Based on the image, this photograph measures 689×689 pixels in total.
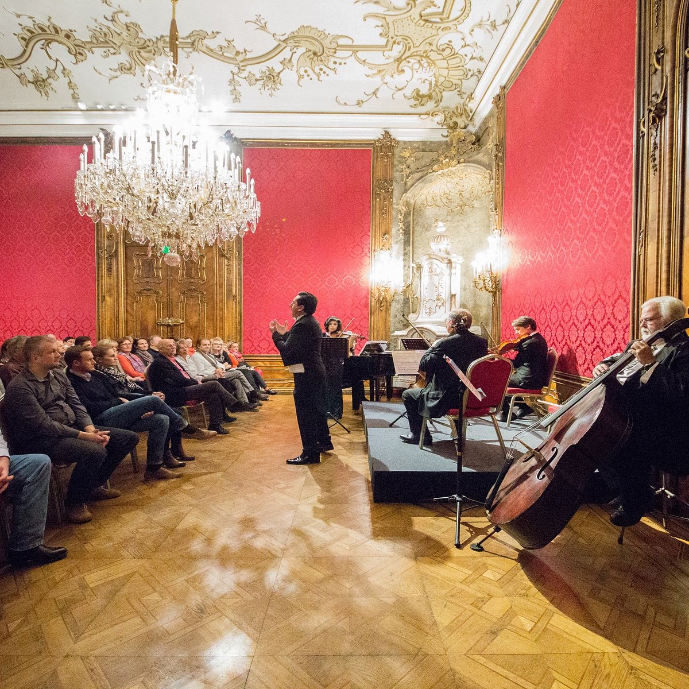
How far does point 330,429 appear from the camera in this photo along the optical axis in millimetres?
4949

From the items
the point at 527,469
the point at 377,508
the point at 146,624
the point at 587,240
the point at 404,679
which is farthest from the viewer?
the point at 587,240

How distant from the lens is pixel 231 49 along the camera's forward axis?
557 centimetres

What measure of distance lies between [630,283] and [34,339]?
13.2 feet

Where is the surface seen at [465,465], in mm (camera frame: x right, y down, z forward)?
(842, 842, 2828)

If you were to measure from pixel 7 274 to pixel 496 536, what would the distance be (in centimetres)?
886

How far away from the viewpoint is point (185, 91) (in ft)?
14.2

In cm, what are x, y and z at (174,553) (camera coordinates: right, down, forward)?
(-88, 108, 211)

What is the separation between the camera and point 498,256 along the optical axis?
592 cm

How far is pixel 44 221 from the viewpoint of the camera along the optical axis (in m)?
7.30

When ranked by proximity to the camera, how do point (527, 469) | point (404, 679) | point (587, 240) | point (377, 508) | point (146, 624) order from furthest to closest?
1. point (587, 240)
2. point (377, 508)
3. point (527, 469)
4. point (146, 624)
5. point (404, 679)

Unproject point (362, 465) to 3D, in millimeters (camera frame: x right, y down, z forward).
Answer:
(156, 1042, 3514)

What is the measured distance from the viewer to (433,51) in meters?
5.55

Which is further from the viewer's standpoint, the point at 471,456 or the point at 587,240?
the point at 587,240

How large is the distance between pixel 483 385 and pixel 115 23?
20.1ft

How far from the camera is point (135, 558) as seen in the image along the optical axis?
207cm

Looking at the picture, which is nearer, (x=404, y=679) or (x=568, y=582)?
(x=404, y=679)

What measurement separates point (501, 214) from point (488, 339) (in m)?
1.86

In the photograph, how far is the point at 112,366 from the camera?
349 cm

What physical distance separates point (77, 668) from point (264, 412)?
14.3ft

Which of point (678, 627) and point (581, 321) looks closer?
point (678, 627)

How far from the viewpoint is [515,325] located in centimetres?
454

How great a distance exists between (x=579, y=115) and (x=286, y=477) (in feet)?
13.5
